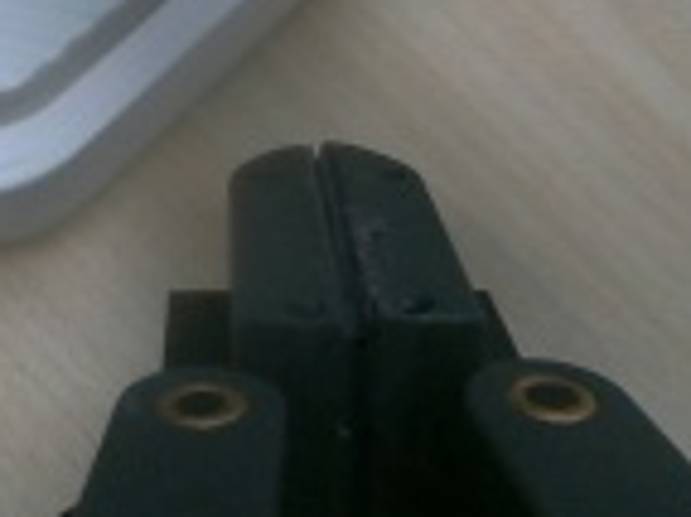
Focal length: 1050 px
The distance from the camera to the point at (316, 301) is 3.0 in.
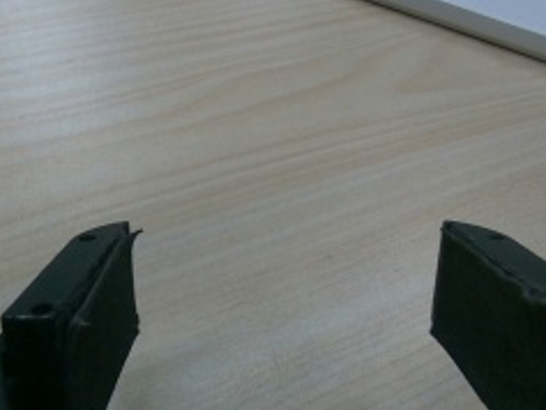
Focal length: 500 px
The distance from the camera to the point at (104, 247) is 3.3 in.
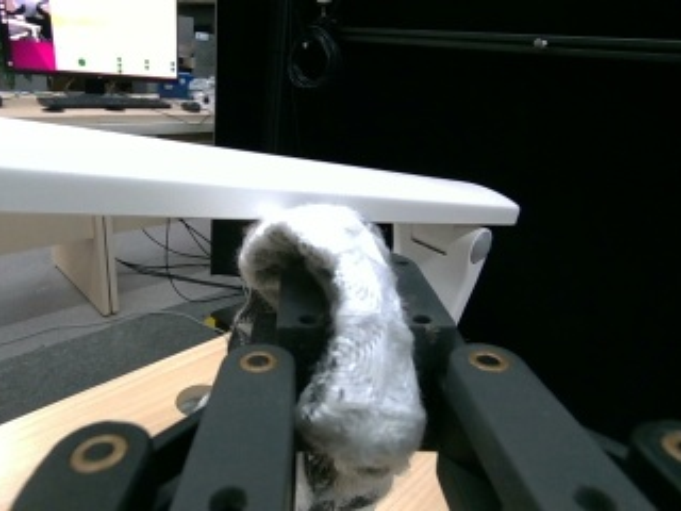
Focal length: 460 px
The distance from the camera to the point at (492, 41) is 41.3 in.
